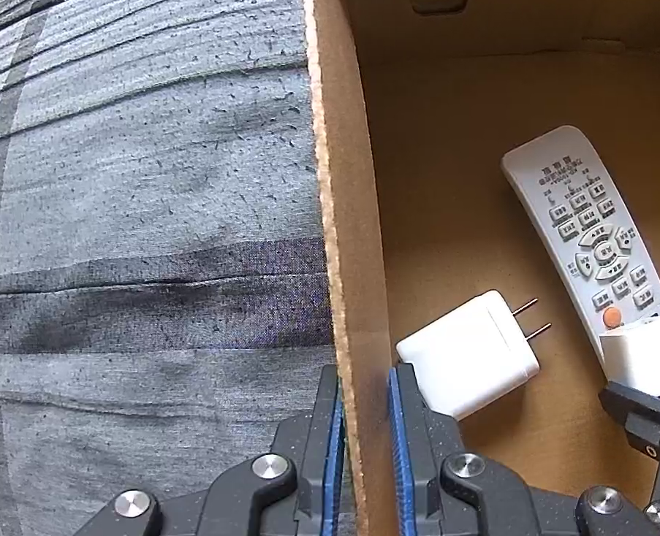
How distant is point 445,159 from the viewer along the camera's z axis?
21.1 centimetres

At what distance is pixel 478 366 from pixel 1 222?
312 mm

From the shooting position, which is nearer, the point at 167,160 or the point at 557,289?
the point at 557,289

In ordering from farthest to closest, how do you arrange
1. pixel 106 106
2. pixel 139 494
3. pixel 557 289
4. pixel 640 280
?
pixel 106 106, pixel 557 289, pixel 640 280, pixel 139 494

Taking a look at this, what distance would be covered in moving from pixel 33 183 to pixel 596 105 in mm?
353

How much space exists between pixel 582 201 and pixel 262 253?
0.503 feet

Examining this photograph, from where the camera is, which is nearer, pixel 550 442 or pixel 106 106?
pixel 550 442

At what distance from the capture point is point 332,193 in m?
0.106

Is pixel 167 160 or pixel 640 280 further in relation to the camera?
pixel 167 160

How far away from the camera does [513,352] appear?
170 mm

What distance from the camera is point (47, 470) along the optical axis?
22.2 cm

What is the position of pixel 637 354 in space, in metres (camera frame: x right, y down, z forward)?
(0.114, 0.033, 0.138)

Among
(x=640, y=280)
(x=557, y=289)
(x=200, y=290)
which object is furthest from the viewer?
(x=200, y=290)

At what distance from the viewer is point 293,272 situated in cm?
21.6

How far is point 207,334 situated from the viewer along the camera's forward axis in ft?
0.719

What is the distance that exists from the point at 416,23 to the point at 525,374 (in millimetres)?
171

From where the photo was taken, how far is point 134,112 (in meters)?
0.249

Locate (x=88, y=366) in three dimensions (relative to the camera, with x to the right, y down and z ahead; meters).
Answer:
(-0.140, 0.056, 0.228)

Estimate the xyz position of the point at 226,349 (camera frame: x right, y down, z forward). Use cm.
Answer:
(-5.1, 4.0, 21.6)

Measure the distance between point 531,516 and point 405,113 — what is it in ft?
0.647

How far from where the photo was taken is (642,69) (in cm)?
20.1

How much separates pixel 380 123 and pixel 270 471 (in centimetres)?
18.2

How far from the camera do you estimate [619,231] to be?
17.3 cm
